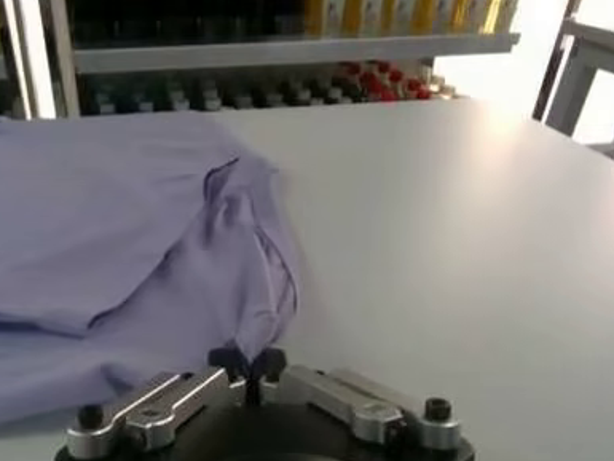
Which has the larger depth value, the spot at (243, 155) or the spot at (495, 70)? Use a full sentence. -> Between the spot at (243, 155) and the spot at (495, 70), the one lying at greater depth is the spot at (495, 70).
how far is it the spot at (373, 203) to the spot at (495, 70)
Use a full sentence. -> The direct distance between the spot at (373, 203) and the spot at (495, 70) works out to 158.4 cm.
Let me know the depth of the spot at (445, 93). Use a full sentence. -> The range from the camera to the spot at (445, 93) is 127.4 cm.
